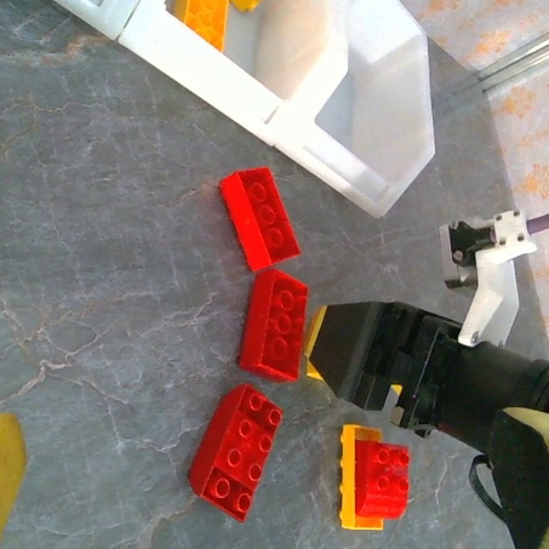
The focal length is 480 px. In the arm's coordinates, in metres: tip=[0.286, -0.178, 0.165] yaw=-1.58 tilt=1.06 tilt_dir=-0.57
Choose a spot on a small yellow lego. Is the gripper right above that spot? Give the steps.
Small yellow lego: at (200, 9)
Spot straight below the gripper: (8, 443)
Offset right in the image ≈ 0.066 m
Offset up in the image ≈ 0.269 m
Image right, in the arm's axes = (cos(yaw), sin(yaw)) = (cos(-1.58), sin(-1.58)) = (-0.009, -1.000)
Image up, in the arm's axes = (-sin(yaw), cos(yaw)) = (1.000, -0.009)
Move = offset right * image right + offset up * image up = 0.066 * (-0.009, -1.000) + 0.269 * (1.000, -0.009) = (0.268, -0.068) m
Goal = tip + move = (0.286, -0.178) + (0.268, -0.068) = (0.554, -0.246) m
Length of the move = sqrt(0.268^2 + (-0.068)^2) = 0.276 m
Lined up (within 0.02 m)? 0.276 >= 0.02, so no
